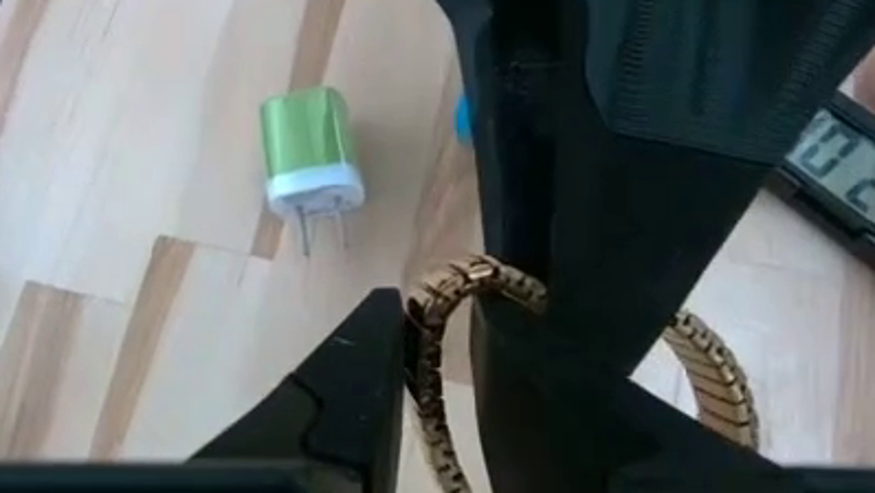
### How far must the arm move sideways so the gripper is aligned with the black digital clock @ (869, 185)?
139 millimetres right

### Measured only along the gripper's pointing direction, how far away from the fingertips is the black digital clock @ (869, 185)?
about 105 millimetres

